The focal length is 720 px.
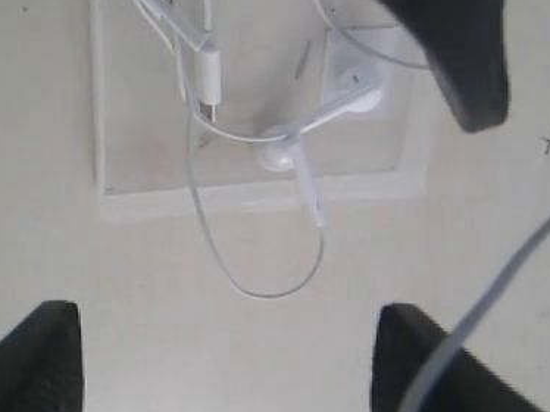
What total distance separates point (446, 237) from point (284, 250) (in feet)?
0.212

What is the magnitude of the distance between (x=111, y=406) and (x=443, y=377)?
20.1 centimetres

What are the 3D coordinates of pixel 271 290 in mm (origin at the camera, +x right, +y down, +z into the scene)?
(-1, 31, 269)

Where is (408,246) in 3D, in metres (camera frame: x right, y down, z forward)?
(0.050, 0.015, 0.279)

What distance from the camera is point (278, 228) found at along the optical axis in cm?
25.8

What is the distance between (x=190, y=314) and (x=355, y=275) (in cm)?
6.4

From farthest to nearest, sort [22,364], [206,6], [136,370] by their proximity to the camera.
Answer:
[136,370] > [206,6] > [22,364]

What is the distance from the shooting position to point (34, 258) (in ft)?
0.770

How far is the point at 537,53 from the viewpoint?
10.13 inches

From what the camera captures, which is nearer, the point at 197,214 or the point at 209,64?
the point at 209,64

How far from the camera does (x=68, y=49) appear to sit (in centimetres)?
20.7

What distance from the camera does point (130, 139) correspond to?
225mm

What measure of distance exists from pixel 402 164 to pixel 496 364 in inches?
4.44

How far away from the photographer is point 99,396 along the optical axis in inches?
10.54

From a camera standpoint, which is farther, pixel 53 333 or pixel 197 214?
pixel 197 214

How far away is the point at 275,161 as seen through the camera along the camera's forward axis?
0.790ft

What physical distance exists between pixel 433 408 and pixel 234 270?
0.550 feet

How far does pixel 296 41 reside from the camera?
0.227 m

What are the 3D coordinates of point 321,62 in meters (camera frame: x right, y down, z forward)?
(0.015, -0.046, 0.233)

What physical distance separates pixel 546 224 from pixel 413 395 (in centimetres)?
20.9

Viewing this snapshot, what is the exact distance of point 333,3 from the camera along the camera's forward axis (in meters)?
0.225

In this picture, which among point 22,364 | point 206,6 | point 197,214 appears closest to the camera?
point 22,364

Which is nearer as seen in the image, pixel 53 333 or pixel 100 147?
pixel 53 333
